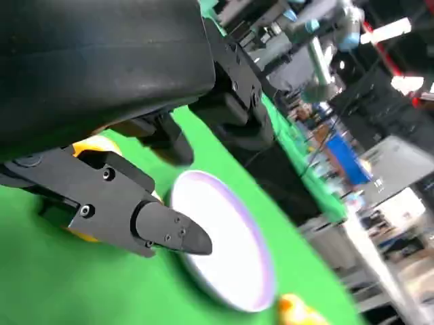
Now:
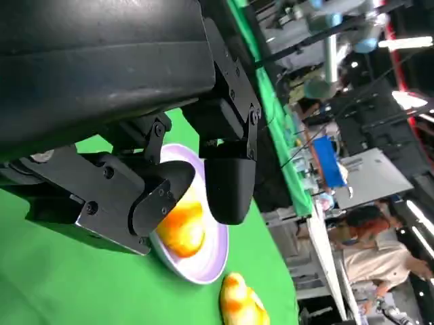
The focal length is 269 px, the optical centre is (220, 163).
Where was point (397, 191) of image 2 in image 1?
[426, 174]
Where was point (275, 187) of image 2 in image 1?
[300, 199]
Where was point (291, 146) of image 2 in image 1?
[305, 153]
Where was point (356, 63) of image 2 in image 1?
[343, 64]
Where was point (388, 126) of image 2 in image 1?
[396, 112]
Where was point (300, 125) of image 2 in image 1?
[308, 132]
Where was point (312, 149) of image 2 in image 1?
[328, 151]
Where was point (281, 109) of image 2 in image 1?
[285, 120]
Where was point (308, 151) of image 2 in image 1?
[324, 154]
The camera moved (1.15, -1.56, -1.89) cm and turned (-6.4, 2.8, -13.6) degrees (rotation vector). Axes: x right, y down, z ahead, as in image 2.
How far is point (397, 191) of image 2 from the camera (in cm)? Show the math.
Match in image 1: (426, 174)
Lens distortion: small
Without the rotation = (426, 174) rotated by (6.4, -2.8, 13.6) degrees = (400, 189)
Disparity in x = 400 − 397 = 3 px, too small to triangulate
Depth by eye ≈ 135.2 cm
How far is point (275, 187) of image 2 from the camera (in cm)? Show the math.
Match in image 1: (300, 199)
Lens distortion: small
Without the rotation = (300, 199) rotated by (6.4, -2.8, 13.6) degrees = (278, 185)
Disparity in x = 278 − 275 = 3 px, too small to triangulate
Depth by eye ≈ 121.0 cm
